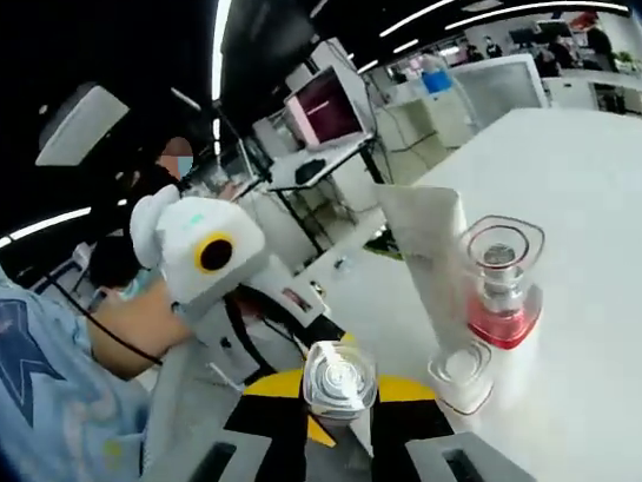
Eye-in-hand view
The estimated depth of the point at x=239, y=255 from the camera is 0.16 m.
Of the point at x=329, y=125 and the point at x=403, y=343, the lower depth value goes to the point at x=403, y=343.
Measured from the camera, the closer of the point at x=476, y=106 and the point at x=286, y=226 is the point at x=476, y=106.
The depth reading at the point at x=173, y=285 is 0.13 m.
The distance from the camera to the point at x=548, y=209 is 0.26 m.
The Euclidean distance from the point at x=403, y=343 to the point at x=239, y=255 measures 0.20 m.
